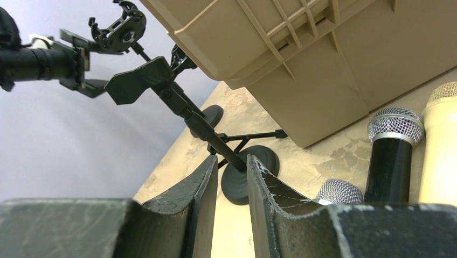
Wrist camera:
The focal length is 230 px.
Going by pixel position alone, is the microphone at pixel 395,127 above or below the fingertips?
In the image, the microphone at pixel 395,127 is above the fingertips.
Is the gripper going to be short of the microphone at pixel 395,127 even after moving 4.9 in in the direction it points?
no
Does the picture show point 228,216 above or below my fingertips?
Point 228,216 appears below the fingertips in the picture.
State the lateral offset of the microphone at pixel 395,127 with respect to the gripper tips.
6.7 in right to line up with the microphone at pixel 395,127.
